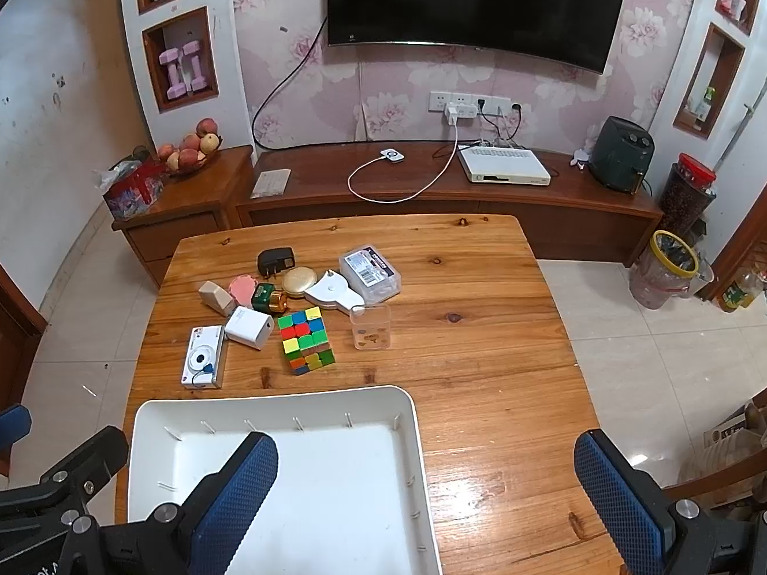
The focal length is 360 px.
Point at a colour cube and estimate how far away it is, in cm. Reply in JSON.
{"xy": [304, 338], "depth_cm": 39.0}
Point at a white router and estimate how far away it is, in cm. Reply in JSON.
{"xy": [484, 164], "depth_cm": 118.5}
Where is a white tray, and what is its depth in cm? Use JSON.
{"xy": [336, 560], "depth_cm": 30.4}
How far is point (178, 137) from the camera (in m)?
0.988
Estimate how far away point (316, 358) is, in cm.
40.9
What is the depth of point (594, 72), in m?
1.016
